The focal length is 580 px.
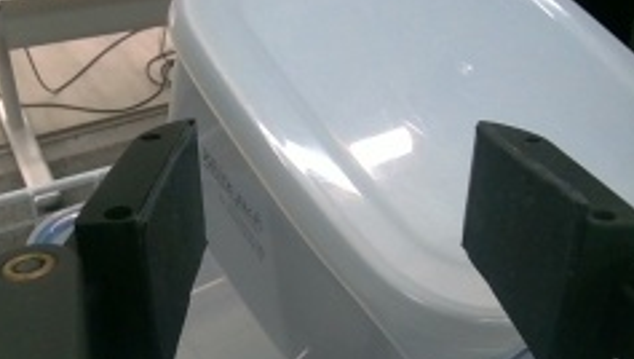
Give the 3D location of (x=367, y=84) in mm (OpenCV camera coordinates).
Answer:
(18, -34, 207)

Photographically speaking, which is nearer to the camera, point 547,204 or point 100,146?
point 547,204

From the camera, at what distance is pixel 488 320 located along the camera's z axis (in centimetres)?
14.5

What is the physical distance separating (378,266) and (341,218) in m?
0.018

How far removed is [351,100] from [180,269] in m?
0.117

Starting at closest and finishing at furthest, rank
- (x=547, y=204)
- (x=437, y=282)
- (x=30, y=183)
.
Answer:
(x=547, y=204) → (x=437, y=282) → (x=30, y=183)

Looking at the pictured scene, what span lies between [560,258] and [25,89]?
2043mm

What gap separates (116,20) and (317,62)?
1.626 meters

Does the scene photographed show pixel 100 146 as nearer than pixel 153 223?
No

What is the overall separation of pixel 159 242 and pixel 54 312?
0.021 metres

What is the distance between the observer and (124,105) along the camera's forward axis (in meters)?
1.870

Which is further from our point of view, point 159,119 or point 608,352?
point 159,119

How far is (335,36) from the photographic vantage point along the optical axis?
217 mm

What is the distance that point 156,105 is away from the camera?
6.223 ft

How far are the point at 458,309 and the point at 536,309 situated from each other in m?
0.055

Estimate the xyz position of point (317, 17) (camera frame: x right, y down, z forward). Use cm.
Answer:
(0.0, -6.1, 22.0)

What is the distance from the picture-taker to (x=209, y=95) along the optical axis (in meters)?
0.186

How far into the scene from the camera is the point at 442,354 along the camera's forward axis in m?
0.153

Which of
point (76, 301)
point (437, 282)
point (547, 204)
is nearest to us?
point (76, 301)

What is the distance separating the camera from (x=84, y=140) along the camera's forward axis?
1.708 metres

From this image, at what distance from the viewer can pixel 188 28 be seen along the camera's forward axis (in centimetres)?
19.3

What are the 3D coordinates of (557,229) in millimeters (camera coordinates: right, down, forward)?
(35, 7, 85)

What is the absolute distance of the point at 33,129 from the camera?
66.91 inches
